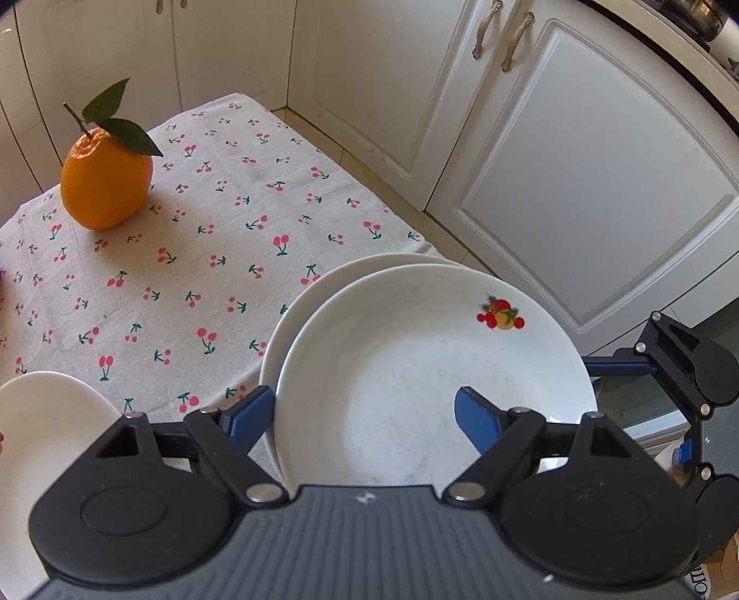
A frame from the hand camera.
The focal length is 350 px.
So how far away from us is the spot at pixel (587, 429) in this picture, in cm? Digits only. 8.1
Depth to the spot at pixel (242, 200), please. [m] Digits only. 0.260
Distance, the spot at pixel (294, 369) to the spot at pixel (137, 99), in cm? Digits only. 94.7
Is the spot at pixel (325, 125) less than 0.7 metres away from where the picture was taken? No.
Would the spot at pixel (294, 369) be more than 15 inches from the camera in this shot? No.
